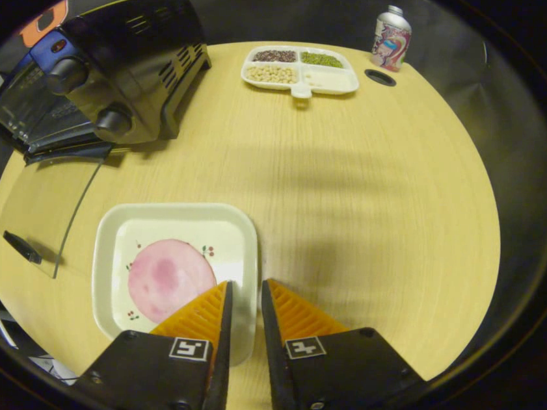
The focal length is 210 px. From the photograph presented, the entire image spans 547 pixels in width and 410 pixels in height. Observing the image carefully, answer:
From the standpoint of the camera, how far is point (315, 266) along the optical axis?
0.148m

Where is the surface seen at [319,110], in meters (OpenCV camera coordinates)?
(0.054, -0.117, 0.206)

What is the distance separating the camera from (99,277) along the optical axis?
0.413ft

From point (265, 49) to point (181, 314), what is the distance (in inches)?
15.79

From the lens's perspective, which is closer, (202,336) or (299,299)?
(202,336)

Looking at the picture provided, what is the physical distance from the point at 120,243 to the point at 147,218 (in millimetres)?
41

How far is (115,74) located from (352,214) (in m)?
0.226

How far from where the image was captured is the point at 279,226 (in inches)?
6.28

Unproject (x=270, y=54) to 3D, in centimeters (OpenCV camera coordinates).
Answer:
(0.8, -26.8, 24.6)

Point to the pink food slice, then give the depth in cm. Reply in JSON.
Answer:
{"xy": [162, 279], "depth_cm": 13.4}

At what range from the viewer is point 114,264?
0.469 feet

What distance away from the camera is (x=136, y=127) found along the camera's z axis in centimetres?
14.4

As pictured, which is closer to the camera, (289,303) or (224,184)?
(289,303)

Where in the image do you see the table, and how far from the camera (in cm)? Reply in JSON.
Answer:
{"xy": [345, 179], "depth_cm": 17.5}

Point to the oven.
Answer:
[117, 61]

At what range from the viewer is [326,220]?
161mm

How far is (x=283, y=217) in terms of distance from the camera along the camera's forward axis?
0.532 ft

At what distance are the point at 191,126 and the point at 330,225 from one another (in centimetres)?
18.1

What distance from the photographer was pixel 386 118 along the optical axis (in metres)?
0.206

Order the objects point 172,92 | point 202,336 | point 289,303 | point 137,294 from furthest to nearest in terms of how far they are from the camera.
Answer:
point 172,92 > point 137,294 > point 289,303 > point 202,336
